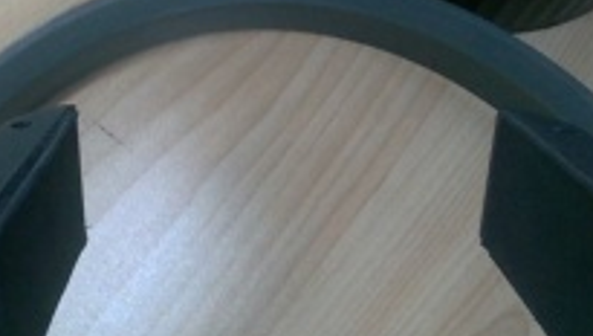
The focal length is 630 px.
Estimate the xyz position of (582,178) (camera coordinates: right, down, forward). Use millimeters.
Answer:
(37, 1, 86)

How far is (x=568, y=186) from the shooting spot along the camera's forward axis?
0.289 ft

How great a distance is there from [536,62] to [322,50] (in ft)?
0.24

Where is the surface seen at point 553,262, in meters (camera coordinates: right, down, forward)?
(0.035, 0.013, 0.092)

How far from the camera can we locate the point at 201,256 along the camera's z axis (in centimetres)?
19.3

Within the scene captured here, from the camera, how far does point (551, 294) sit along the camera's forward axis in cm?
9.3

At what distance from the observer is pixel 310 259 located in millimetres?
198

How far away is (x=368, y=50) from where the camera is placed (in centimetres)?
23.4

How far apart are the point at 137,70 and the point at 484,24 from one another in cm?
12.1

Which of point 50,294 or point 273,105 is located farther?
point 273,105

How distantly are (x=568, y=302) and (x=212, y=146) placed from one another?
0.452 ft

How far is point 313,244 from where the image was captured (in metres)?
0.20

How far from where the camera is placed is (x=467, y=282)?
0.20m

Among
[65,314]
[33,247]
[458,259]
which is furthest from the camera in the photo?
[458,259]

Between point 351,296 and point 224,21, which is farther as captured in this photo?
point 224,21

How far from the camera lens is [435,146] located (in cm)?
22.0

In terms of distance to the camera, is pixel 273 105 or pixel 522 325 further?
pixel 273 105

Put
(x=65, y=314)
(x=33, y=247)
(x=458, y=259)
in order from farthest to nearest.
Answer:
(x=458, y=259), (x=65, y=314), (x=33, y=247)

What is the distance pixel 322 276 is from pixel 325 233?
1.4 cm

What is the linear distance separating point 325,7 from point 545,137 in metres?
0.14

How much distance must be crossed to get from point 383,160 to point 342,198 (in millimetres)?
20

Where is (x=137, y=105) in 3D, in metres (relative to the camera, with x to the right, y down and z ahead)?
(-0.055, -0.021, 0.211)

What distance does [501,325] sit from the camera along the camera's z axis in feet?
0.65
